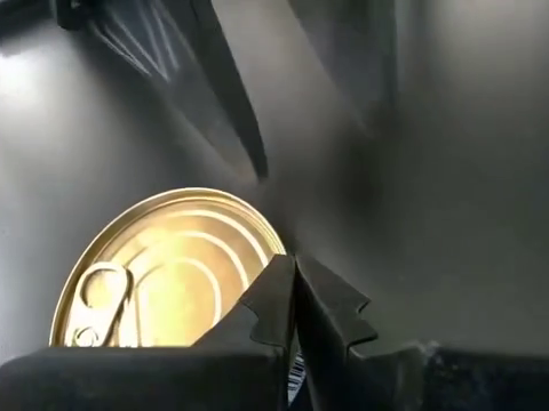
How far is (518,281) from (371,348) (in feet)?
0.309

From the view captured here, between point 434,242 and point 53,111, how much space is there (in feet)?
0.769

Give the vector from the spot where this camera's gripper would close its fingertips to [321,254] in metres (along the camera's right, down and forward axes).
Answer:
(0.012, -0.001, 0.035)

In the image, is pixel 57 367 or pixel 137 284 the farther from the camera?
pixel 137 284

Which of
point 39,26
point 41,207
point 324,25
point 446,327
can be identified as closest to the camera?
point 446,327

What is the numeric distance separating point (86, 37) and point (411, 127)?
0.801ft

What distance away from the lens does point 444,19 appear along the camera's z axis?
19.6 centimetres

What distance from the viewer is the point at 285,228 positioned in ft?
0.504

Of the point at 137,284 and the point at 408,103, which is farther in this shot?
the point at 408,103

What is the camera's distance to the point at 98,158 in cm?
20.0

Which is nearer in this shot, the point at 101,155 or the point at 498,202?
the point at 498,202

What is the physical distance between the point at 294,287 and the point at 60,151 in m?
0.187

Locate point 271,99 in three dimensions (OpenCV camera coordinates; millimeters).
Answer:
(-2, -55, 194)

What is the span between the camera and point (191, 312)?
13.1 centimetres

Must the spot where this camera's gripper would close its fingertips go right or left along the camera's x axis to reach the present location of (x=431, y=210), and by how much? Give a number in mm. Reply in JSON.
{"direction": "right", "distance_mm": 54}

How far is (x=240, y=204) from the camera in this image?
0.477 ft

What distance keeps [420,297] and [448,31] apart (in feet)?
0.464

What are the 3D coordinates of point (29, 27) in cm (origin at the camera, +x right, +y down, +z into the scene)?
(-20.4, -14.8, 29.9)

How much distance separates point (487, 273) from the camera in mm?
128

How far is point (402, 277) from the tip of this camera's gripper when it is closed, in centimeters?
4.6

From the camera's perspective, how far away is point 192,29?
10.0 cm

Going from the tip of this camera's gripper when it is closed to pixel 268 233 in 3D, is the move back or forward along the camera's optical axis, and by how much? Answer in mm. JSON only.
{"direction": "forward", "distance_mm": 27}

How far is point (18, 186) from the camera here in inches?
7.97

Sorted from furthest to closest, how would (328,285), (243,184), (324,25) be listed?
(324,25), (243,184), (328,285)

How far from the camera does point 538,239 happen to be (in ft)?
0.428

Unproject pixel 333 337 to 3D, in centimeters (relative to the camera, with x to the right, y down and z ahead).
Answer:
(1.0, 2.4, 6.6)

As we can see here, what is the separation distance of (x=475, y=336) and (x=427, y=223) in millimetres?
42
